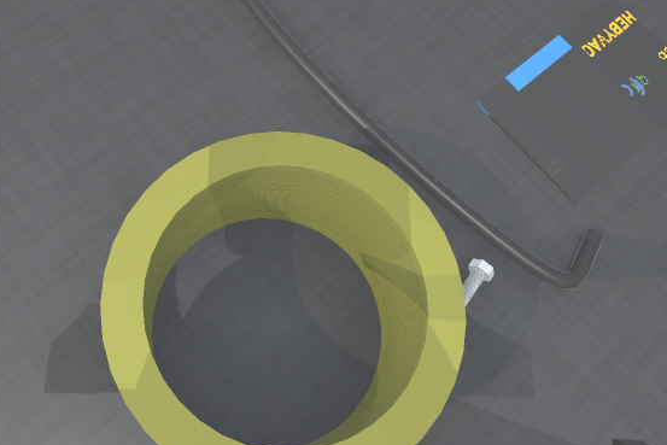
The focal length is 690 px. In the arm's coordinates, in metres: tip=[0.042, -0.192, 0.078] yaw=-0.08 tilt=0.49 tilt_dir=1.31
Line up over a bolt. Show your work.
Bolt: at (475, 277)
Where the gripper would land: (228, 443)
Offset right in the image ≈ 0.084 m
Offset up in the image ≈ 0.056 m
Image right, in the arm's axes = (cos(yaw), sin(yaw)) = (cos(-0.08), sin(-0.08)) = (0.997, -0.080)
Image up, in the arm's axes = (-sin(yaw), cos(yaw)) = (0.080, 0.997)
Move = offset right × image right + offset up × image up = 0.084 × (0.997, -0.080) + 0.056 × (0.080, 0.997) = (0.088, 0.049) m
Target = tip + move = (0.042, -0.192) + (0.088, 0.049) = (0.130, -0.143) m
Distance to move = √(0.088² + 0.049²) = 0.101 m
Already lined up (within 0.02 m)? 0.101 ≥ 0.02, so no
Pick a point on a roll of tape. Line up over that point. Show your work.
Roll of tape: at (340, 212)
Where the gripper would land: (228, 443)
Offset right in the image ≈ 0.033 m
Offset up in the image ≈ 0.070 m
Image right, in the arm's axes = (cos(yaw), sin(yaw)) = (cos(-0.08), sin(-0.08)) = (0.997, -0.080)
Image up, in the arm's axes = (-sin(yaw), cos(yaw)) = (0.080, 0.997)
Move = offset right × image right + offset up × image up = 0.033 × (0.997, -0.080) + 0.070 × (0.080, 0.997) = (0.039, 0.067) m
Target = tip + move = (0.042, -0.192) + (0.039, 0.067) = (0.081, -0.125) m
Distance to move = √(0.039² + 0.067²) = 0.078 m
Already lined up (within 0.02 m)? 0.078 ≥ 0.02, so no
